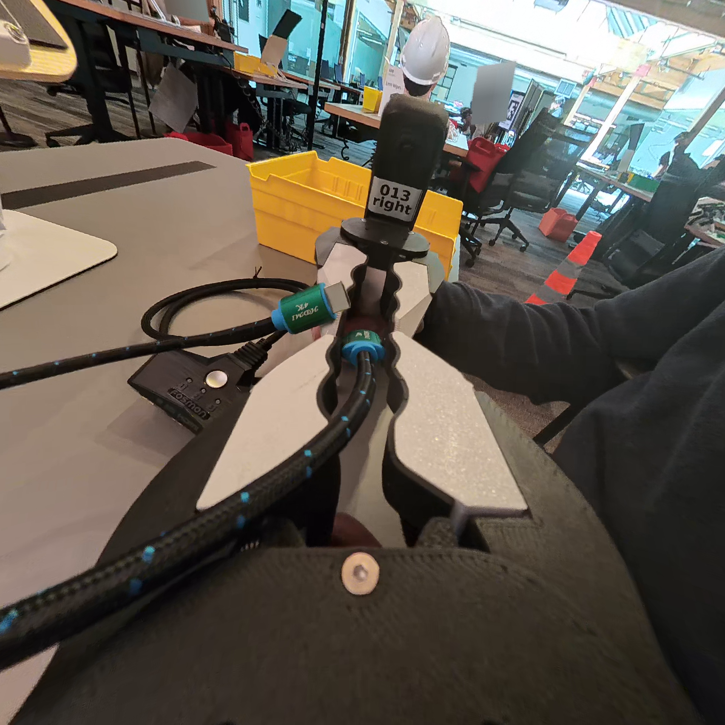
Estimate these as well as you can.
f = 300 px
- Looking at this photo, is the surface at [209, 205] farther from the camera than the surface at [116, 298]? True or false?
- true
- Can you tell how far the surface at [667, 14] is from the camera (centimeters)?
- 411 centimeters
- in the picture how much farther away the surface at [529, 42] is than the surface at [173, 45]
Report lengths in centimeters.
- 315 centimeters
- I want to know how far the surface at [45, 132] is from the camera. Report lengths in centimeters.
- 239 centimeters
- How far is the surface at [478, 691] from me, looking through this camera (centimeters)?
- 4 centimeters
